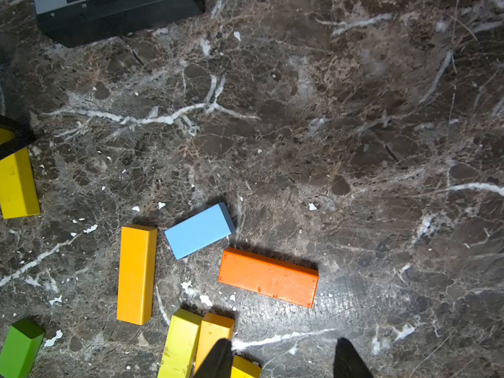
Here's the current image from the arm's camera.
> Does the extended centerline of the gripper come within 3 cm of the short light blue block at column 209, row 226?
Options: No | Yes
No
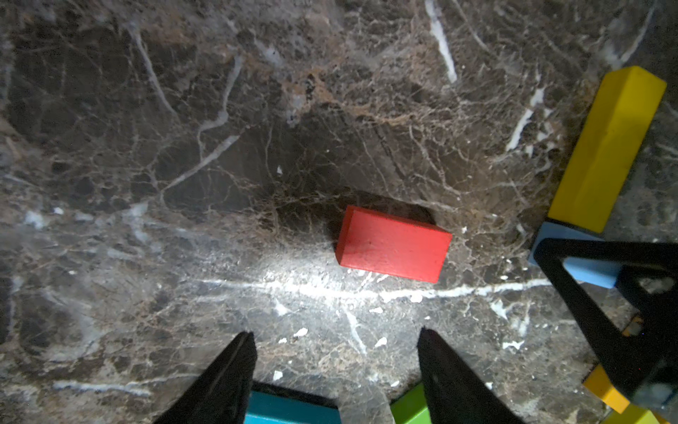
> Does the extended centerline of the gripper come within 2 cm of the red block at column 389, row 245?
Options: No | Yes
No
